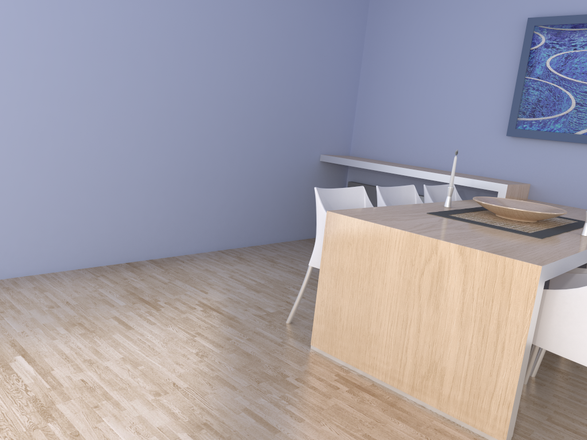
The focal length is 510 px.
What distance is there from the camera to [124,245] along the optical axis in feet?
11.9

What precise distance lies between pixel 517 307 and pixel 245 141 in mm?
2830

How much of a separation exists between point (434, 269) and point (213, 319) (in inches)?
51.8

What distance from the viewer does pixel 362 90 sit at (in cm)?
510

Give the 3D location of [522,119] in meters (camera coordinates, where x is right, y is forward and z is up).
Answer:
(1.79, 3.98, 0.79)

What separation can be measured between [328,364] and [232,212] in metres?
2.10

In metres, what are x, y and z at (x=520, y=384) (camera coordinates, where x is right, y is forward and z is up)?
(0.85, 1.90, -0.61)

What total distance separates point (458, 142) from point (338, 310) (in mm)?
2582

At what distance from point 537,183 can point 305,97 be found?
2.09 metres

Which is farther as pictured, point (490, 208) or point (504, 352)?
point (490, 208)

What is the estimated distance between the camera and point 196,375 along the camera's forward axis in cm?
221

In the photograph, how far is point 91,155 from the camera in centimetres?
332

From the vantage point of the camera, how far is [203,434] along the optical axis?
181cm

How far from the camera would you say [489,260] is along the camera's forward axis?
6.29 feet

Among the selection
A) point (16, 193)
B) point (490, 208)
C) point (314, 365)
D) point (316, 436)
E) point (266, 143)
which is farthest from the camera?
point (266, 143)

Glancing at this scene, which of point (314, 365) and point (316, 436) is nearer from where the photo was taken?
point (316, 436)

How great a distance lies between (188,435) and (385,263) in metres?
1.06

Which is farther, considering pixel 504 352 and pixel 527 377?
pixel 527 377

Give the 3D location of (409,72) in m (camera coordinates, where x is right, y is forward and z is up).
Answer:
(1.08, 4.72, 1.37)

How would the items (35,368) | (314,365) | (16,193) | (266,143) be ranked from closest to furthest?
1. (35,368)
2. (314,365)
3. (16,193)
4. (266,143)

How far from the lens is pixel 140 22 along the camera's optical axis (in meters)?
3.37

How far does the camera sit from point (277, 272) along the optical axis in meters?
3.82

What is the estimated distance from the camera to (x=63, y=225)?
328 cm
